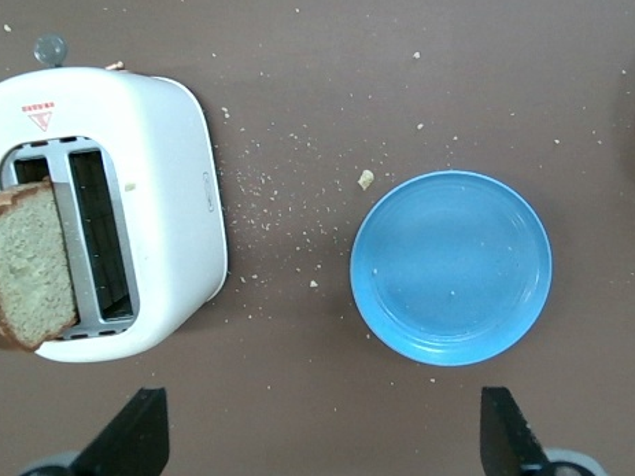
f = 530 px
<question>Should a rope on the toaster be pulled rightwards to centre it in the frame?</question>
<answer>yes</answer>
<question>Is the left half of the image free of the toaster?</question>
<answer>no</answer>
